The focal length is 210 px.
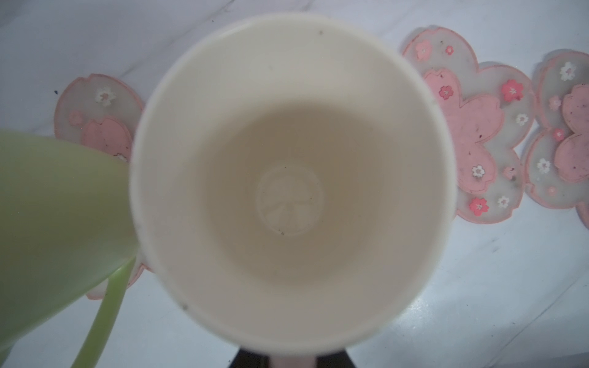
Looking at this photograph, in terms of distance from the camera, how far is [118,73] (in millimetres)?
156

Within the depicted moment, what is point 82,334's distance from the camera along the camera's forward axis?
159 mm

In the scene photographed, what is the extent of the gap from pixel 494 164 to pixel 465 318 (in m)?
0.12

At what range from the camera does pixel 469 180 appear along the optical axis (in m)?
0.17

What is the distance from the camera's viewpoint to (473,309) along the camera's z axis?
0.17 metres

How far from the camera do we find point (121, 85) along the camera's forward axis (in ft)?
0.51

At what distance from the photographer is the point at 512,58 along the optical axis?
0.553 ft

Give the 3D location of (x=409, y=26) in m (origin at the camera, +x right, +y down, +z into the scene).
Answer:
(0.094, -0.114, 0.165)

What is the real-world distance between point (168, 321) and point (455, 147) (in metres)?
0.26

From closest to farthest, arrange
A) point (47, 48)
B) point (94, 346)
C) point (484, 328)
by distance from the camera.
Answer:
1. point (94, 346)
2. point (47, 48)
3. point (484, 328)

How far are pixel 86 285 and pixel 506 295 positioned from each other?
291mm

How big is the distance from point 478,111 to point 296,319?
20.4cm

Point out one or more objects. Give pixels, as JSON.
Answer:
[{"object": "lime-green mug", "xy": [57, 206]}, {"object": "cream mug", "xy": [286, 178]}]

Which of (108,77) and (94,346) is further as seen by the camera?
(108,77)

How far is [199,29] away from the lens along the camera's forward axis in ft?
0.52

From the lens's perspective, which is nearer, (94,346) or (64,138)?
(94,346)

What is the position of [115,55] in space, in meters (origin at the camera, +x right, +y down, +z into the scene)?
(-0.133, -0.087, 0.156)

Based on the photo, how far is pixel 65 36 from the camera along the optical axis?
0.505ft
